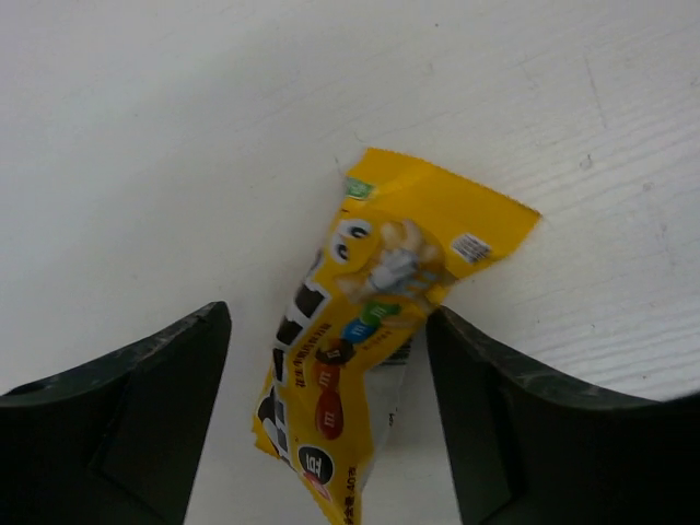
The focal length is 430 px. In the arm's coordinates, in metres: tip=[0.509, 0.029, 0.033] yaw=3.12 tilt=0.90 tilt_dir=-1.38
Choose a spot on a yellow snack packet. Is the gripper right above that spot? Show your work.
Yellow snack packet: pixel (413, 229)
Spot straight below the gripper: (326, 314)
Error right in the picture ≈ 0.032 m
Error up in the picture ≈ 0.028 m
Picture right, in the arm's axes = (cos(yaw), sin(yaw)) = (cos(3.12), sin(3.12)) = (-1.000, 0.022)
Picture up, in the arm's axes = (-sin(yaw), cos(yaw)) = (-0.022, -1.000)
Move = error right · picture right + error up · picture up = 0.032 · (-1.000, 0.022) + 0.028 · (-0.022, -1.000) = (-0.033, -0.027) m
New position = tip + move = (0.509, 0.029) + (-0.033, -0.027) = (0.476, 0.002) m
Distance to move = √((-0.033)² + (-0.027)²) = 0.043 m
Lined up (within 0.02 m)? 0.043 ≥ 0.02, so no
